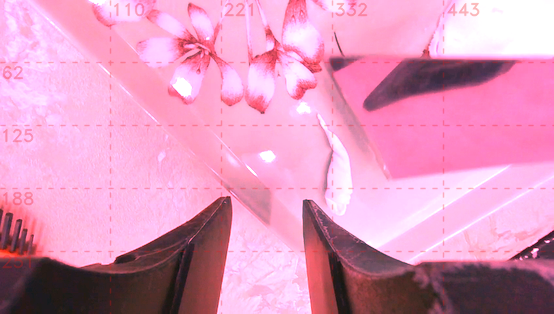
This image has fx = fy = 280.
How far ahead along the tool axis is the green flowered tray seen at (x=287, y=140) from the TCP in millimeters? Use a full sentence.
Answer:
To be level with the green flowered tray seen at (x=287, y=140), the gripper must still advance 32 mm.
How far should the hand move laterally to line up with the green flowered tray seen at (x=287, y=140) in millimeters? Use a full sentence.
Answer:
The left/right displacement of the green flowered tray seen at (x=287, y=140) relative to the tool tip is 12 mm to the right.
